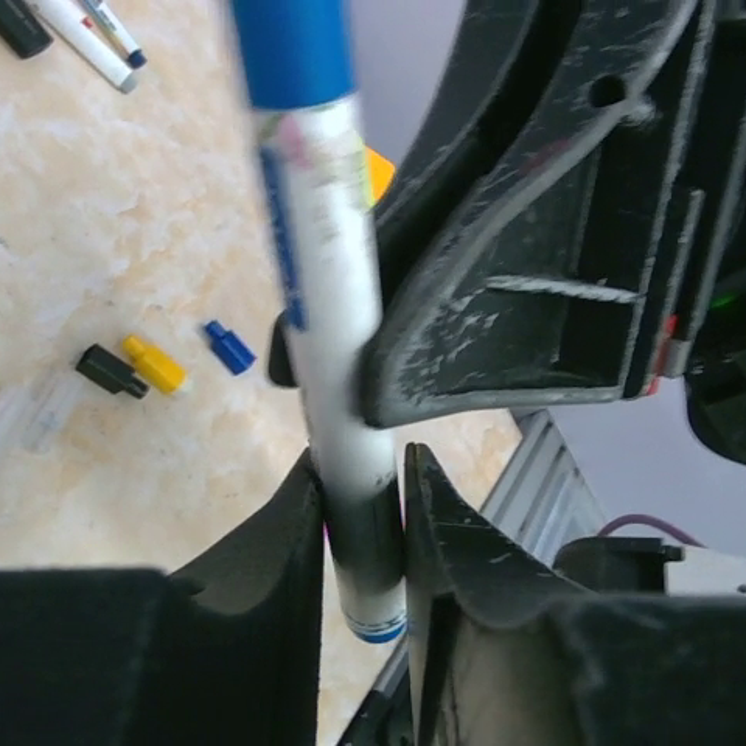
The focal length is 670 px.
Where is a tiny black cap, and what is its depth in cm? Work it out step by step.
Location: (100, 366)
Opposite edges: (84, 355), (143, 394)
Size in pixels = √((143 - 84)² + (394 - 355)²) = 71 px
Physical size ≈ 3.4 cm
Distance from the camera = focal length × physical size / size in pixels = 670 × 3.4 / 71 = 32.1 cm
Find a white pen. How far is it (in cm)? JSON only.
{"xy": [118, 73], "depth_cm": 39.5}
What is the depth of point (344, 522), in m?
0.12
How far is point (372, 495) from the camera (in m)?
0.12
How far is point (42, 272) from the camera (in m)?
0.32
